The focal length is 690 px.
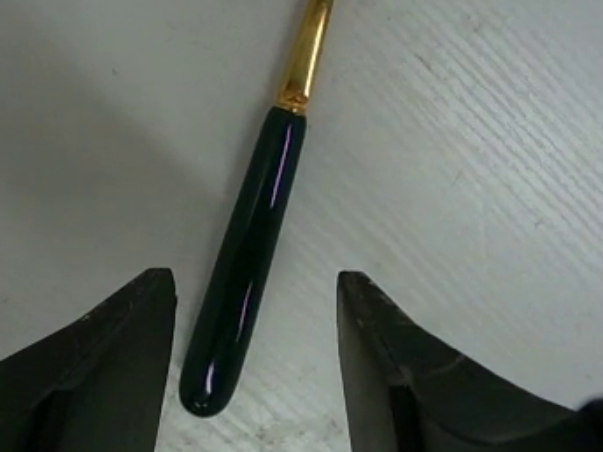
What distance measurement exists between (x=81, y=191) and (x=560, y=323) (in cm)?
13.6

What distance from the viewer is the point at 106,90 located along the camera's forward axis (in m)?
0.166

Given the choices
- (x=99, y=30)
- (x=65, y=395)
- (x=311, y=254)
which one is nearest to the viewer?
(x=65, y=395)

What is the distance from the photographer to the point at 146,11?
0.533ft

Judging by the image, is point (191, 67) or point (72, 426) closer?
point (72, 426)

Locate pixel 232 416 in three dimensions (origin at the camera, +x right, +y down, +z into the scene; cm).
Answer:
(-1.9, 5.3, 19.2)

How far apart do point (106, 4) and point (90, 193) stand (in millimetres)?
47

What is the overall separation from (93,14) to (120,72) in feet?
0.048

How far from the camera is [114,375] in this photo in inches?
3.85

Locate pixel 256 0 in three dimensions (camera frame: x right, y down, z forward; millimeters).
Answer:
(-11, -55, 165)

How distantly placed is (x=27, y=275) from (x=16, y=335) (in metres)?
0.017

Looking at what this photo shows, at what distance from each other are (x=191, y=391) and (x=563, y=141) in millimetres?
119

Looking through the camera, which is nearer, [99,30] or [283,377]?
[99,30]

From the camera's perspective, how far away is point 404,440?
0.076 m

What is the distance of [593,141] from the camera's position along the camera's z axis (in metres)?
0.183

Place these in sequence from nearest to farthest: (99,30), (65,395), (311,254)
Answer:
(65,395)
(99,30)
(311,254)

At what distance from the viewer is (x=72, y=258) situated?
17.6cm

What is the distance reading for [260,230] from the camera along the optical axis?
174mm

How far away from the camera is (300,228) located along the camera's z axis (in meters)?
0.180

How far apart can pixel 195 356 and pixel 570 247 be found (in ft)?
0.350

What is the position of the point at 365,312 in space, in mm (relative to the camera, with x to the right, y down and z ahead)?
(10, 14, 112)

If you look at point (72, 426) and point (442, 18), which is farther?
point (442, 18)

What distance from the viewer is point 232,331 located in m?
0.179
